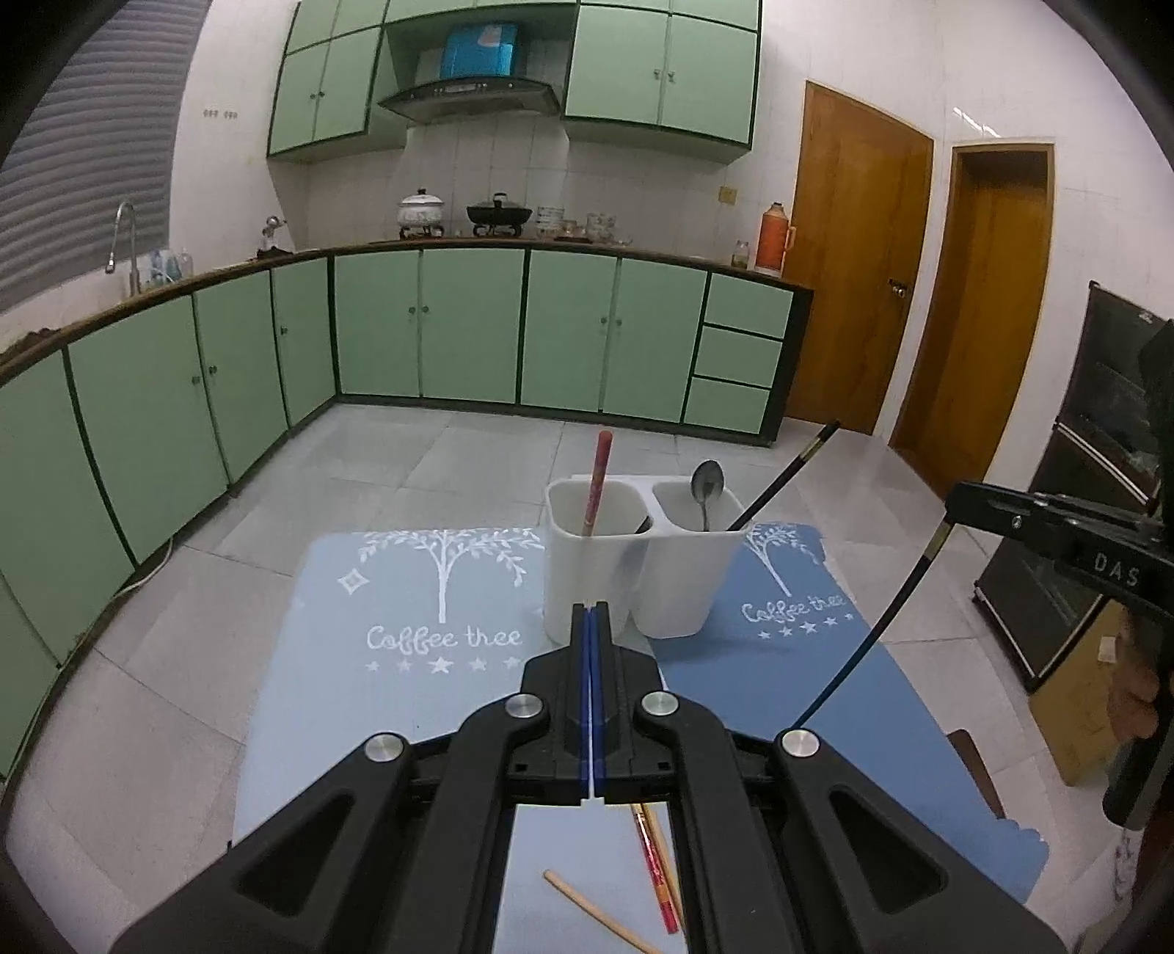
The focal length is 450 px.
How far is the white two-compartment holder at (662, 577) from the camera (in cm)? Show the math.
Actual span ≈ 14.0 cm
Opposite edges: (545, 559), (731, 559)
Apparent span = 731 - 545 = 186 px
Depth = focal length * actual span / apparent span = 450 * 14.0 / 186 = 33.9 cm
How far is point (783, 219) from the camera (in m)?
1.547
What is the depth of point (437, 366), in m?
1.897
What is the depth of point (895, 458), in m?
2.244
